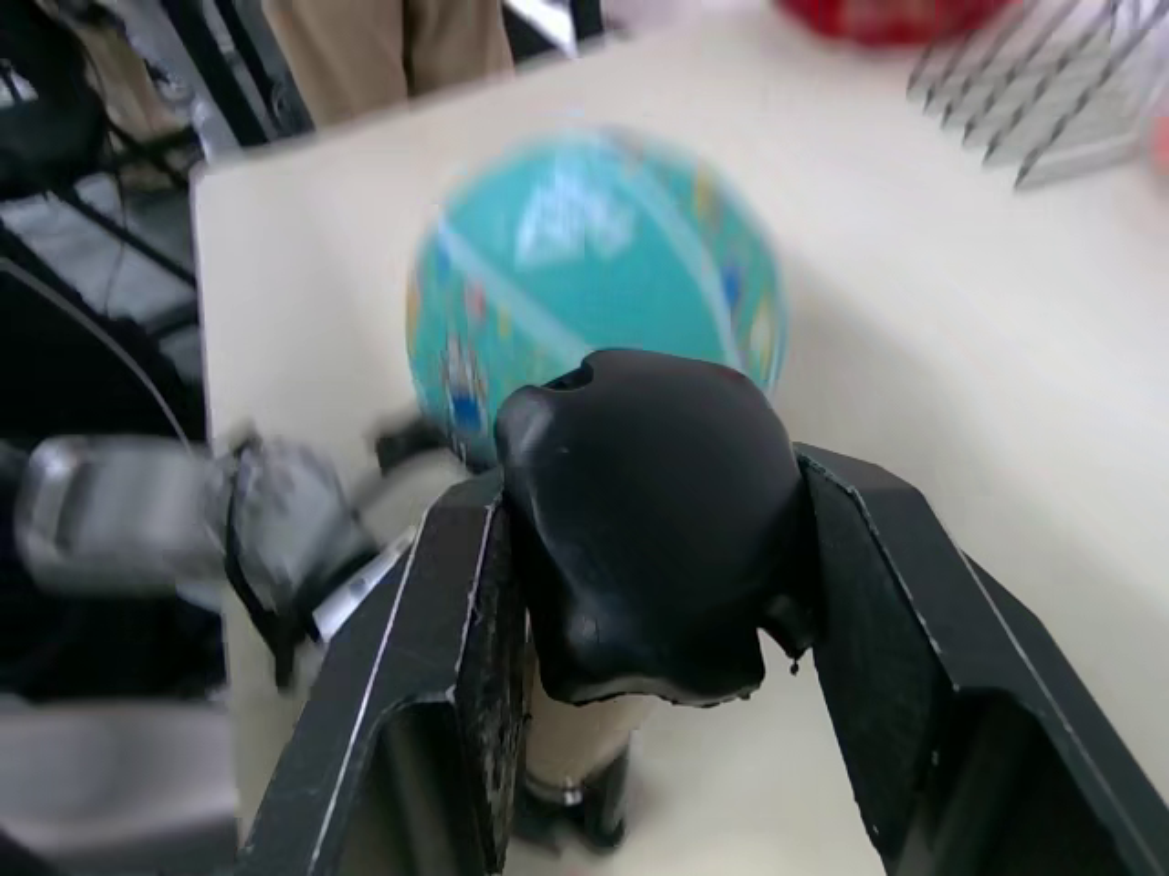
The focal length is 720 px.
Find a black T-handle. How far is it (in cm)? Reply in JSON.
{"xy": [645, 522], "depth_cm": 7.6}
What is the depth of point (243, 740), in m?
0.329
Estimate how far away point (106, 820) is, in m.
0.405
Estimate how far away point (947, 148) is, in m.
0.519
